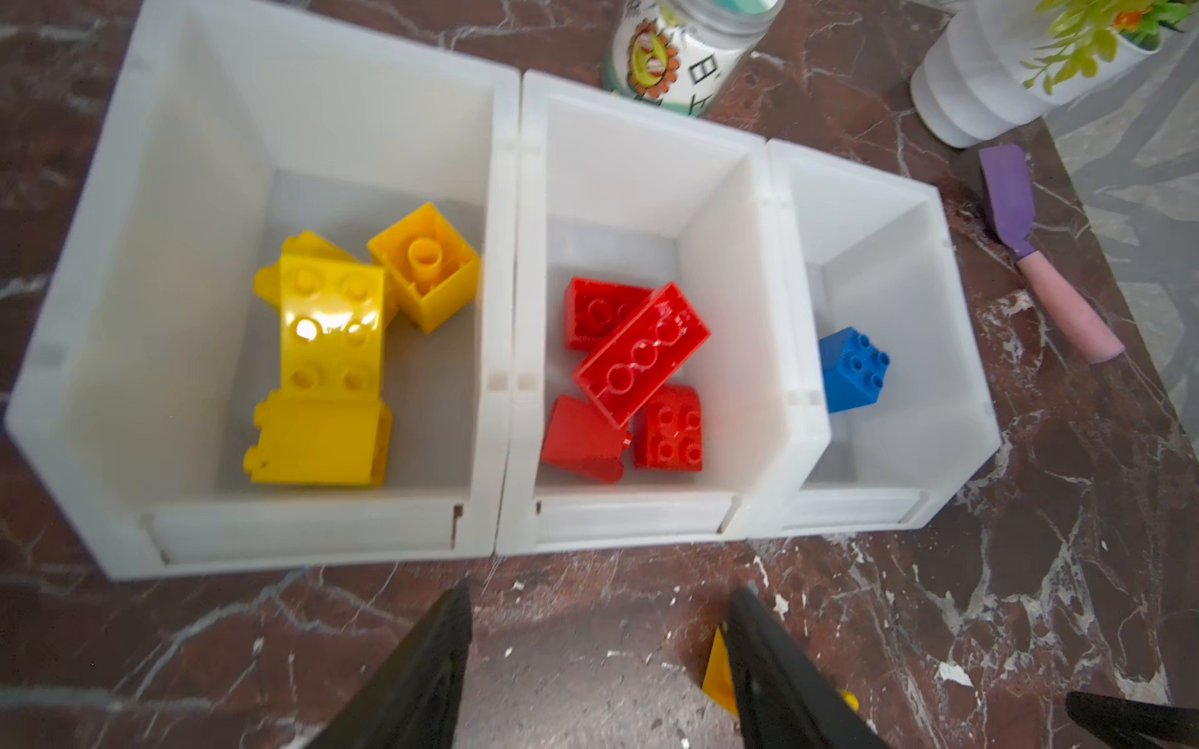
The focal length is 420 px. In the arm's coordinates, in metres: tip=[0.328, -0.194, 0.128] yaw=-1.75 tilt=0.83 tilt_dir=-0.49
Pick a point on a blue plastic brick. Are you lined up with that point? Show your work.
Blue plastic brick: pixel (855, 365)
Where the gripper would land if lowered straight down: (517, 562)
Offset right in the image ≈ 0.183 m
Offset up in the image ≈ 0.096 m
Image right, in the arm's axes = (cos(yaw), sin(yaw)) = (cos(-1.75), sin(-1.75)) = (-0.178, -0.984)
Image up, in the arm's axes = (-sin(yaw), cos(yaw)) = (0.984, -0.178)
Move = offset right × image right + offset up × image up = 0.183 × (-0.178, -0.984) + 0.096 × (0.984, -0.178) = (0.062, -0.197) m
New position = tip + move = (0.328, -0.194) + (0.062, -0.197) = (0.390, -0.391) m
Distance to move = √(0.062² + (-0.197)²) = 0.207 m
Lined up (within 0.02 m)? 0.207 ≥ 0.02, so no
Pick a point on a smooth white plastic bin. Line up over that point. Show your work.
Smooth white plastic bin: pixel (285, 123)
Where the gripper would land if lowered straight down: (517, 562)
Offset right in the image ≈ -0.115 m
Offset up in the image ≈ 0.171 m
Image right, in the arm's axes = (cos(yaw), sin(yaw)) = (cos(-1.75), sin(-1.75)) = (-0.178, -0.984)
Image up, in the arm's axes = (-sin(yaw), cos(yaw)) = (0.984, -0.178)
Move = offset right × image right + offset up × image up = -0.115 × (-0.178, -0.984) + 0.171 × (0.984, -0.178) = (0.189, 0.083) m
New position = tip + move = (0.328, -0.194) + (0.189, 0.083) = (0.517, -0.111) m
Distance to move = √(0.189² + 0.083²) = 0.206 m
Lined up before moving (within 0.02 m)? 0.206 ≥ 0.02, so no
